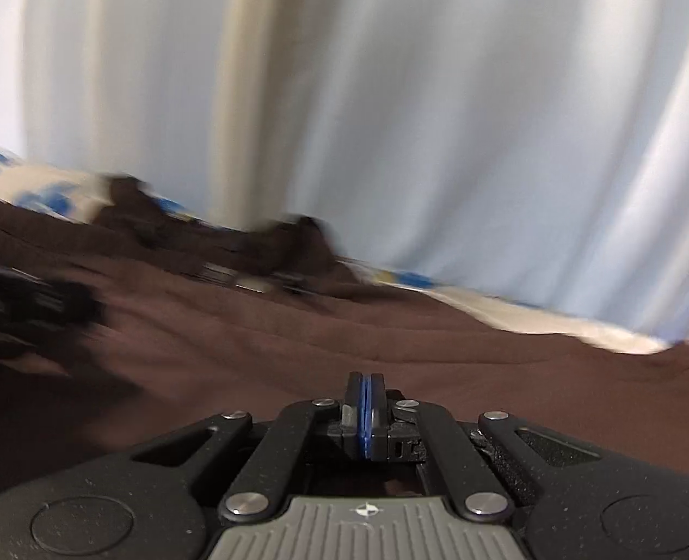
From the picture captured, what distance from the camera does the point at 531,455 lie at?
0.216 feet

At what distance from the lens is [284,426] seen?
83 millimetres

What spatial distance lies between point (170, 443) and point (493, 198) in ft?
1.436

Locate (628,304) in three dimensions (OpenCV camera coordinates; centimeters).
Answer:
(38.4, 3.2, 45.3)

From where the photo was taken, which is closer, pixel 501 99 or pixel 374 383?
pixel 374 383

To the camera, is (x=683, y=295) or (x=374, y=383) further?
(x=683, y=295)

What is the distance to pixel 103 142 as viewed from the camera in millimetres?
464

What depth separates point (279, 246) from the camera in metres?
0.300

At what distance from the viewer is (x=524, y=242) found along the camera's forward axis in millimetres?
452

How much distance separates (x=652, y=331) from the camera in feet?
1.496

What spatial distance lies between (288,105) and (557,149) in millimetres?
308

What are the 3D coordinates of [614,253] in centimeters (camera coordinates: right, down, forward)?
(33.6, -3.4, 42.8)

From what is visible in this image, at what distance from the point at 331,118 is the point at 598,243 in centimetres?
35.1

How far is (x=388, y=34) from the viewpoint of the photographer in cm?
37.3

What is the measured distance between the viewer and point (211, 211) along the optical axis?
0.492 m

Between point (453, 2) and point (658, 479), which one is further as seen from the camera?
point (453, 2)

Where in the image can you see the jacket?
(416, 324)

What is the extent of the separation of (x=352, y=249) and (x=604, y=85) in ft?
1.193
